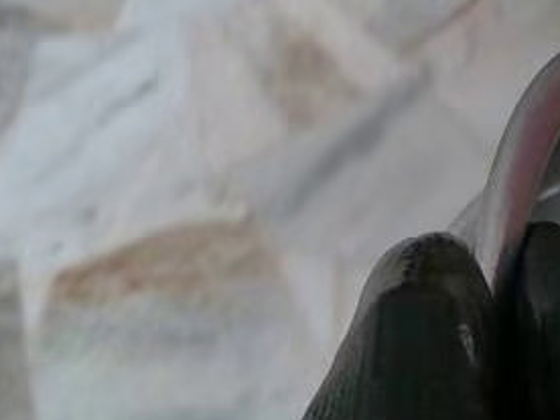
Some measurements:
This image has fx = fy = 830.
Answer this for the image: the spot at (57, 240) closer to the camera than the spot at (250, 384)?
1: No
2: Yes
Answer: 1
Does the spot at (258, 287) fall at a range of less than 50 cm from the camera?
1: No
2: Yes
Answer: 1
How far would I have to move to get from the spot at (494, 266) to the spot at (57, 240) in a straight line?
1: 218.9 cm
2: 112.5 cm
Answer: 2
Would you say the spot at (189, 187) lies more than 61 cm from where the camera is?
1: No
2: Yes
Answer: 2
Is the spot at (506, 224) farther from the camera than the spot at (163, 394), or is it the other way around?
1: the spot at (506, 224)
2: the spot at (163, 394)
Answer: 2
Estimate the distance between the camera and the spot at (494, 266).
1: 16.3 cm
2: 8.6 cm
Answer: 2
